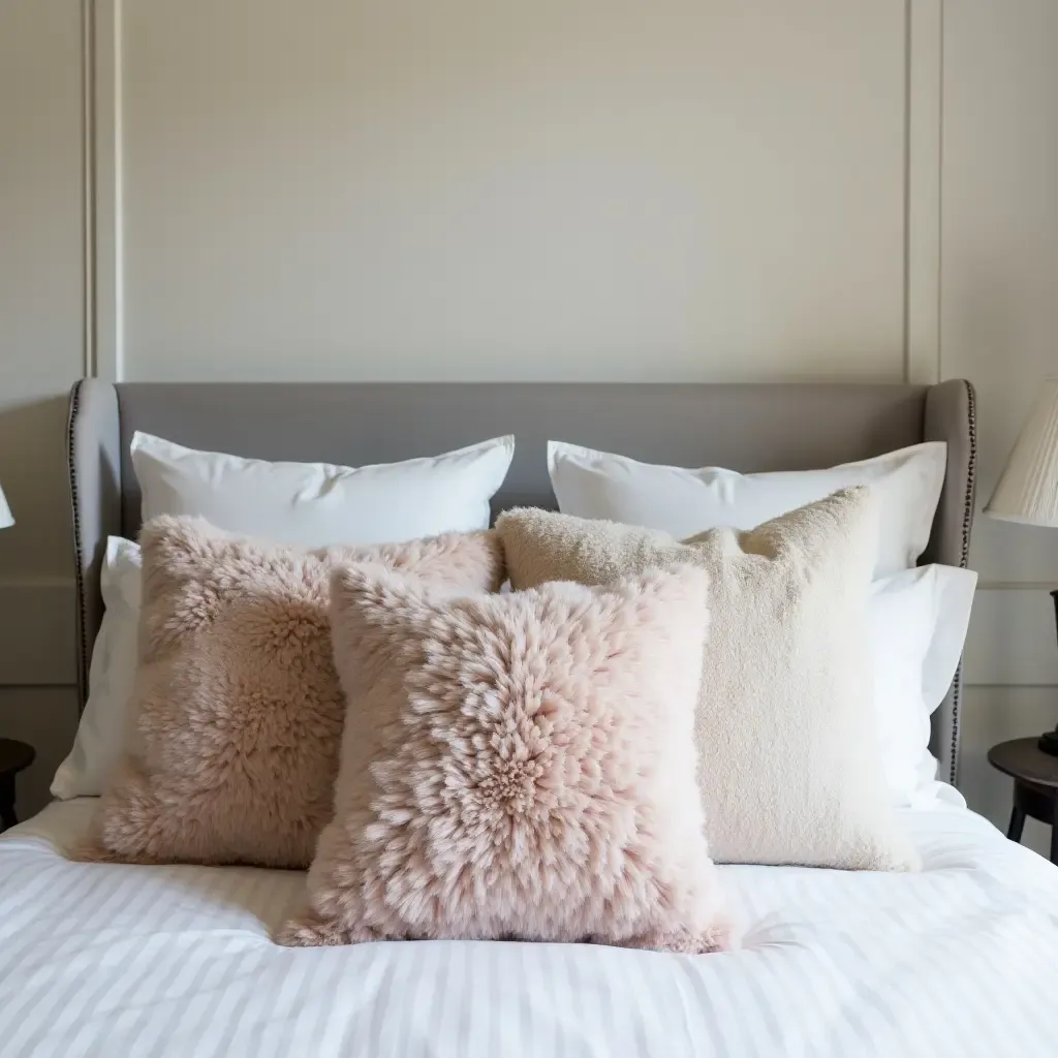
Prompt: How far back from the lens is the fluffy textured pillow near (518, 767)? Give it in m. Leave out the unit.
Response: 1.98

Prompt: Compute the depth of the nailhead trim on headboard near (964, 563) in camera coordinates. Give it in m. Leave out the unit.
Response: 2.81

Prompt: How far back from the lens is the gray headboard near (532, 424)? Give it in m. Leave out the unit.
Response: 2.88

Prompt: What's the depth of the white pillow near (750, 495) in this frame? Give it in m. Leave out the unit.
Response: 2.66

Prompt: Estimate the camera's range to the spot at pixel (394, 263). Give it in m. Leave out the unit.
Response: 2.97

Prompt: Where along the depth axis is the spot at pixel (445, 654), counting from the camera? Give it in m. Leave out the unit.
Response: 2.03

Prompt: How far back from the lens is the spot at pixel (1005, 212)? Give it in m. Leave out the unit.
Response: 2.99

